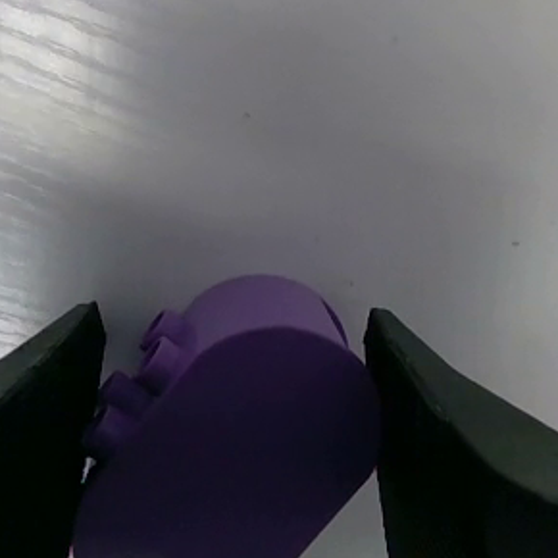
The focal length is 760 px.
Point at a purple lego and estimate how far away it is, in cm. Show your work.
Location: (228, 478)
Opposite edges: (121, 371), (312, 539)
Size in the image = √((312 − 121)² + (539 − 371)²) = 254 px
Actual size ≈ 4.5 cm
Depth = focal length × actual size ÷ size in the image = 760 × 4.5 ÷ 254 = 13.5 cm
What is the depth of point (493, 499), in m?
0.067
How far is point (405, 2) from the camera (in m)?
0.146
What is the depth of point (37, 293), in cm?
15.1
